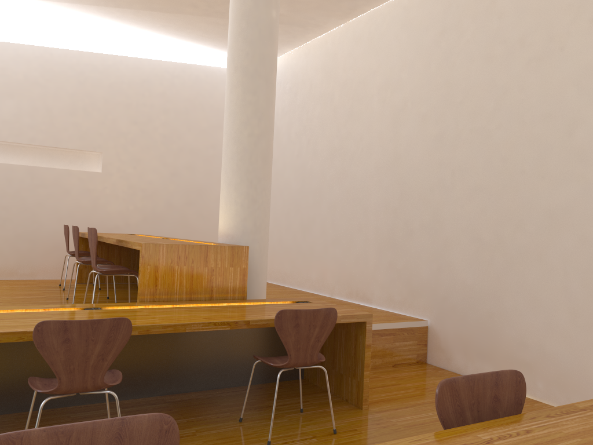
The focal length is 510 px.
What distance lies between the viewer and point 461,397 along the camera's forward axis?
1.51m

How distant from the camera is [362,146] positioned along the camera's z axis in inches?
218

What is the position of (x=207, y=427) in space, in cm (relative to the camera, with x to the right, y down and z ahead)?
(-49, 113, 283)

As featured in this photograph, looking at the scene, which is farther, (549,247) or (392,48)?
(392,48)

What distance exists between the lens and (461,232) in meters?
4.28

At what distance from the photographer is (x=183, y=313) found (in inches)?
116

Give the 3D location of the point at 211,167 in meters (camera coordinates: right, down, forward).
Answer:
(-1.23, -0.80, 7.39)

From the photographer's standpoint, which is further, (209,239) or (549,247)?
(209,239)

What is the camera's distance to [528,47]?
150 inches

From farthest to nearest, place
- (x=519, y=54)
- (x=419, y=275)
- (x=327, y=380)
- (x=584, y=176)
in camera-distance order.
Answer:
(x=419, y=275) > (x=519, y=54) > (x=584, y=176) > (x=327, y=380)

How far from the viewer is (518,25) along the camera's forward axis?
390 centimetres

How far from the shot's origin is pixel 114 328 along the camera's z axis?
221 cm

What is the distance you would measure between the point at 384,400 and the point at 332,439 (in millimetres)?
797

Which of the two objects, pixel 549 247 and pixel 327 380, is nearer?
pixel 327 380

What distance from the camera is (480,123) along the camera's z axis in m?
4.17

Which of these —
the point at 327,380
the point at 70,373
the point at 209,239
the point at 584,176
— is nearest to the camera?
the point at 70,373

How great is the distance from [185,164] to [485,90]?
435cm

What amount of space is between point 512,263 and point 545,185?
63cm

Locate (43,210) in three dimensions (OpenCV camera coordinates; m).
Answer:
(-3.11, -0.15, 6.31)

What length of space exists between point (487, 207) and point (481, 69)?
1128 mm

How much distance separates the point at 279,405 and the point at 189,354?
685mm

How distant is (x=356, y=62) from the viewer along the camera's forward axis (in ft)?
18.7

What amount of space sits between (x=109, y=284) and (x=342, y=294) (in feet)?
9.05
